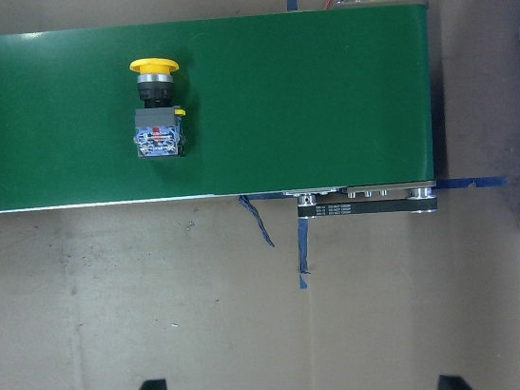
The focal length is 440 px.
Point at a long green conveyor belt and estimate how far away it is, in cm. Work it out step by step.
Position in the image: (299, 100)
Endpoints: (186, 21), (199, 195)
Span in pixels = sqrt((199 - 186)**2 + (195 - 21)**2) = 174 px
True span ~ 14.8 cm
Distance = focal length * true span / span in pixels = 440 * 14.8 / 174 = 37.4 cm
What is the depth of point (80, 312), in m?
0.469
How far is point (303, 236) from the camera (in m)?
0.464
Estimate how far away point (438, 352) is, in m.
0.477
